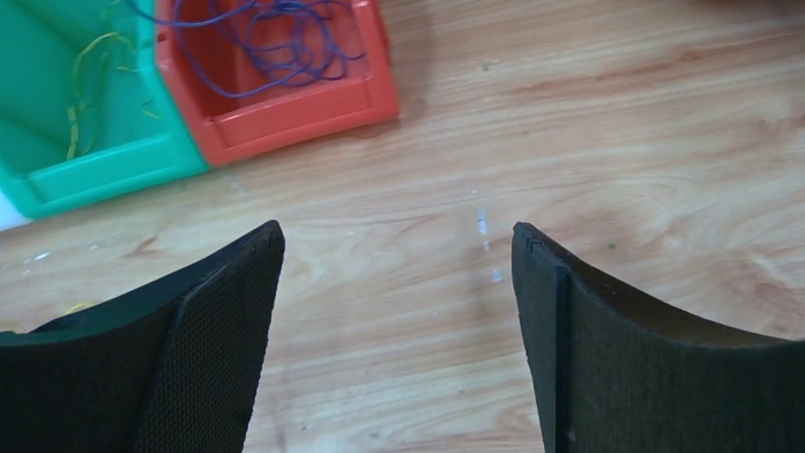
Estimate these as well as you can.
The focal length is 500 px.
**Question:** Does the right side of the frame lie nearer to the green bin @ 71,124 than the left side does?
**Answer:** no

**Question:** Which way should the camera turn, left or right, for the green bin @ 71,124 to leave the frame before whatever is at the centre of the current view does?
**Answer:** right

